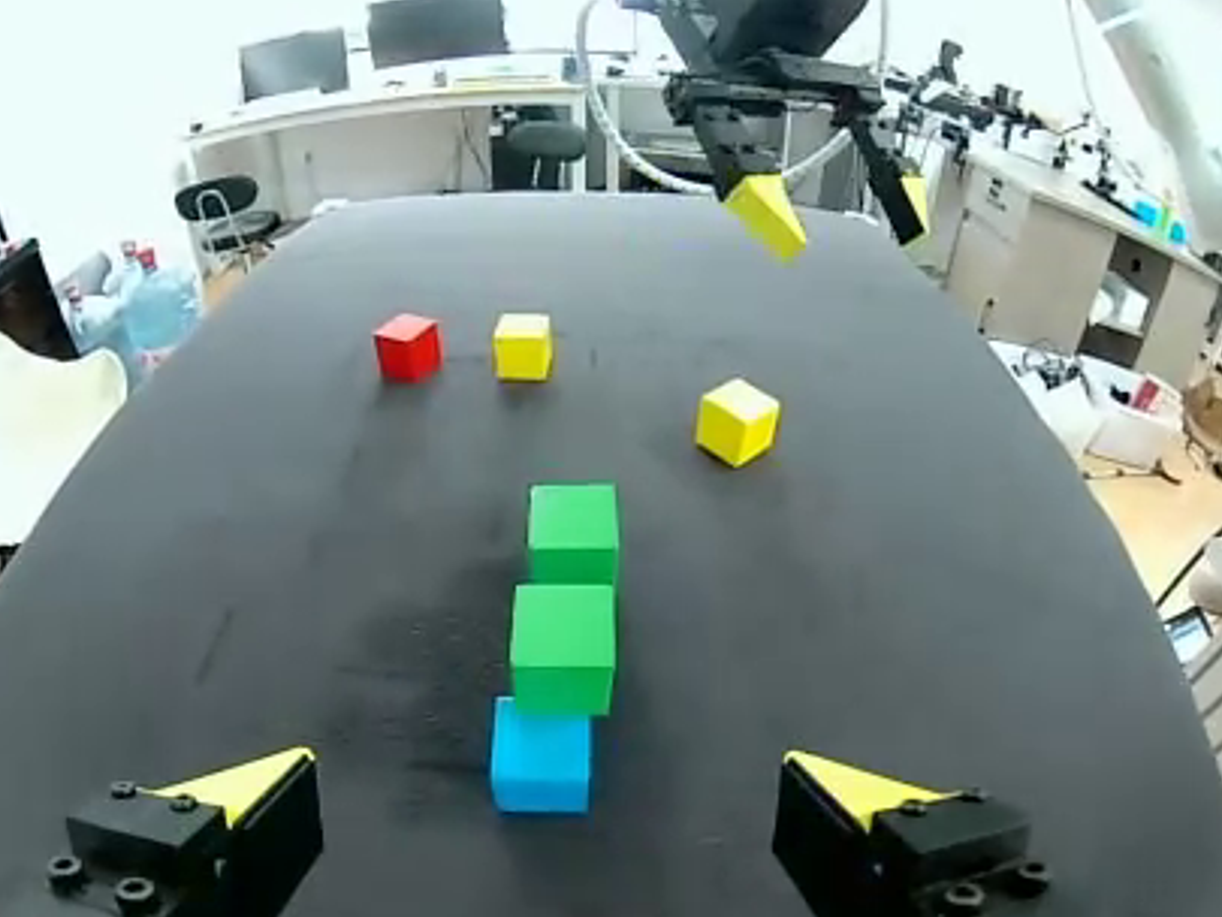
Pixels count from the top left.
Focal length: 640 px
Suppose a lens blur is added that grows stronger with distance from the camera. Which of the plain yellow cube at (526, 351) or the blue cube at (538, 755) would be less blurred? the blue cube
For an observer way out past the blue cube at (538, 755) and the plain yellow cube at (526, 351), facing the camera, which would be the foreground object, the plain yellow cube at (526, 351) or the blue cube at (538, 755)? the plain yellow cube
Treated as a south-up map, would the plain yellow cube at (526, 351) lie to the south of the blue cube at (538, 755)? yes
In pixel coordinates where y counts downward from the top row, which of the blue cube at (538, 755) or the plain yellow cube at (526, 351) has the smaller y value? the plain yellow cube
